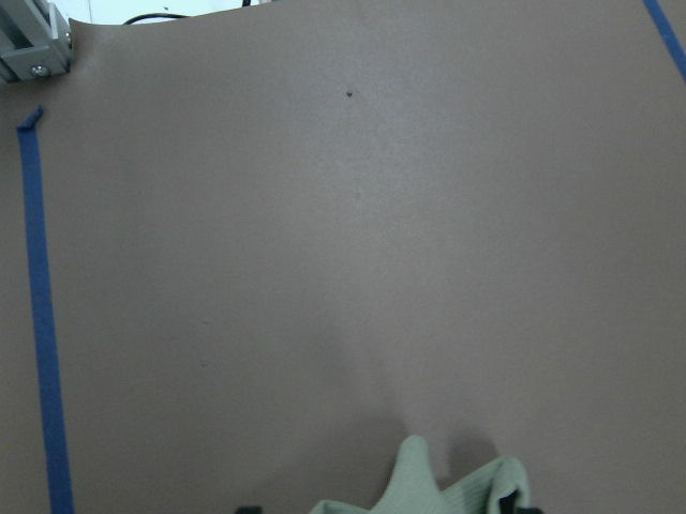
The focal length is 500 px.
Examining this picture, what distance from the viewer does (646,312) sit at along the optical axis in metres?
0.27

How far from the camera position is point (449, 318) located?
0.26 meters

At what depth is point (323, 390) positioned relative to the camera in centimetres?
24.7

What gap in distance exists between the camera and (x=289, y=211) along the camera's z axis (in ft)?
0.90

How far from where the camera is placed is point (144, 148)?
0.28 meters

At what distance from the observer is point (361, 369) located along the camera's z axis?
0.822 ft

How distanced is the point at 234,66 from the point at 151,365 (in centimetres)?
18.2

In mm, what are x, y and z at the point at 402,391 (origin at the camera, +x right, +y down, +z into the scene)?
(29, 68, 248)

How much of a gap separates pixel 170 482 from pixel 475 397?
5.97 inches

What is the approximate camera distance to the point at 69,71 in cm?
29.4

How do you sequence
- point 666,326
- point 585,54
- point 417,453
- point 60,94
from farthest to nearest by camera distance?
point 585,54, point 60,94, point 666,326, point 417,453

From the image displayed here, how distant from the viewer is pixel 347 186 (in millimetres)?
282

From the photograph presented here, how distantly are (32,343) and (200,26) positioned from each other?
0.21 metres

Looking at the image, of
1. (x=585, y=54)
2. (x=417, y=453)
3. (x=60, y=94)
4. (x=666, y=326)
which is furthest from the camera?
(x=585, y=54)

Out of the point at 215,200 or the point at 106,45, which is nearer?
the point at 215,200

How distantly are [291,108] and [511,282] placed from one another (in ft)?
0.53

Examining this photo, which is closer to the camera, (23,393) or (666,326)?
(23,393)

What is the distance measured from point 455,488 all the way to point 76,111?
290 millimetres

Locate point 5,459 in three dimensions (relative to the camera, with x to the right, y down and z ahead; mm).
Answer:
(-159, 96, 231)

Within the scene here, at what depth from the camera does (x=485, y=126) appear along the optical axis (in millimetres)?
297

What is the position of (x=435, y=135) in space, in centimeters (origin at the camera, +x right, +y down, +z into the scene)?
(5.4, -7.1, 29.4)

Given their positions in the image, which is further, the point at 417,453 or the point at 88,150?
the point at 88,150

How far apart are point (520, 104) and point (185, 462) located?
0.894 feet
